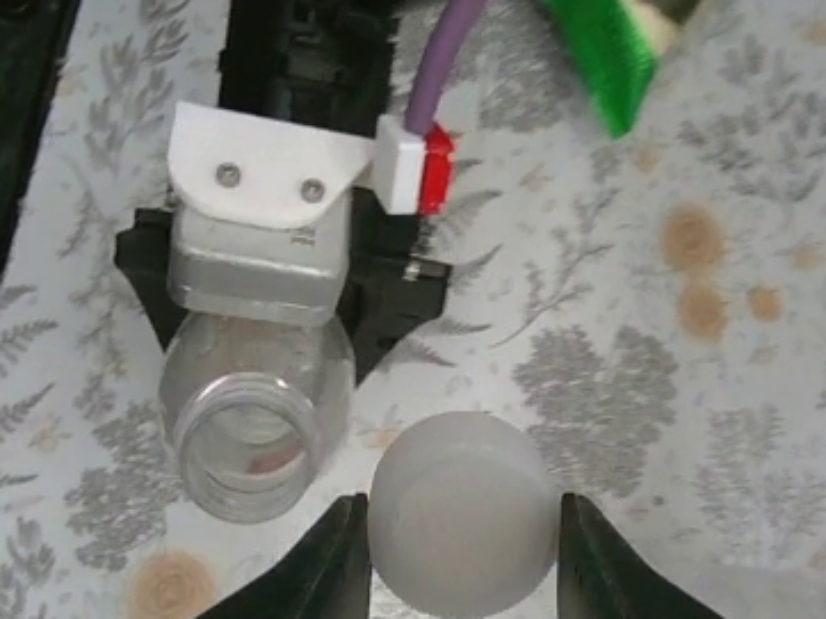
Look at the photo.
With the camera turned upside down around its lens axis, which side of the bottle seen at (x=254, y=391) would the pale whitish cap seen at (x=466, y=501) be on, right or left? left
Drawing a vertical divider line midway between the bottle seen at (x=254, y=391) and the pale whitish cap seen at (x=466, y=501), which side of it is the bottle seen at (x=254, y=391) on, left or right? left
